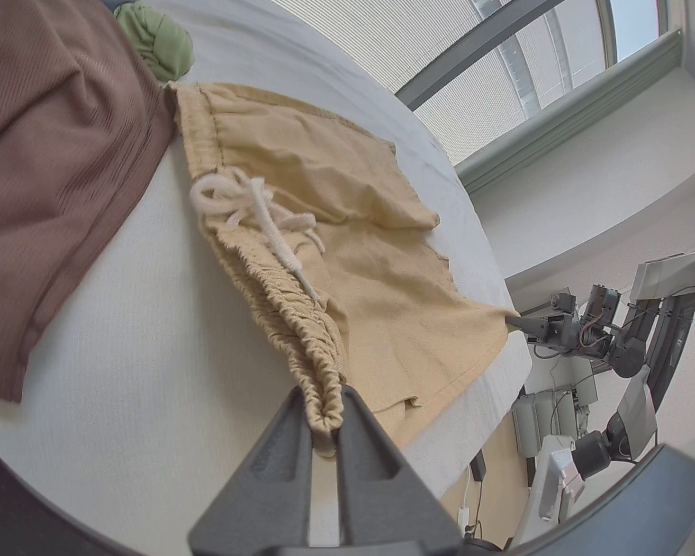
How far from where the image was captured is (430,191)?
65.0 cm

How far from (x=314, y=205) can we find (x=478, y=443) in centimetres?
47.5

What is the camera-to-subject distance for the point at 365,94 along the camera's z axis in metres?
0.636

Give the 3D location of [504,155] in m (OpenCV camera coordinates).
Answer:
(1.236, -0.914, 1.599)

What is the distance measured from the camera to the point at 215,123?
16.4cm

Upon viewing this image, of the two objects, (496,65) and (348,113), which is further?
(496,65)

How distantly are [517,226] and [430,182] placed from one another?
1.529 meters

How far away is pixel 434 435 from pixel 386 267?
0.227 meters

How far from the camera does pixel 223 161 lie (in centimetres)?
16.3

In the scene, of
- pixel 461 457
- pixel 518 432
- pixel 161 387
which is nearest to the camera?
pixel 161 387

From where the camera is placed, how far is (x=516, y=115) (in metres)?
1.368

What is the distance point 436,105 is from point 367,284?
1.557 meters

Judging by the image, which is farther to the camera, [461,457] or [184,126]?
[461,457]

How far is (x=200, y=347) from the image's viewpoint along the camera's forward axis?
0.138 m

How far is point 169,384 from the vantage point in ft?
0.379

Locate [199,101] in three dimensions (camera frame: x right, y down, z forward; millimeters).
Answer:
(-129, -158, 161)

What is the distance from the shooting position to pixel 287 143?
218mm

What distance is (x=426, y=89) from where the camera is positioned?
114.3 centimetres

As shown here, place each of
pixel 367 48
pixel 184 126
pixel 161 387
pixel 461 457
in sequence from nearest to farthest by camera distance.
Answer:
pixel 161 387 < pixel 184 126 < pixel 461 457 < pixel 367 48

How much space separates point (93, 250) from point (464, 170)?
2.130 metres

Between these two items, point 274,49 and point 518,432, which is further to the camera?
point 518,432

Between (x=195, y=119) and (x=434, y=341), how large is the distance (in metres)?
0.344

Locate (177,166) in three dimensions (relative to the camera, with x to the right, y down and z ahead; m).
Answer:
(-0.141, -0.093, 0.163)
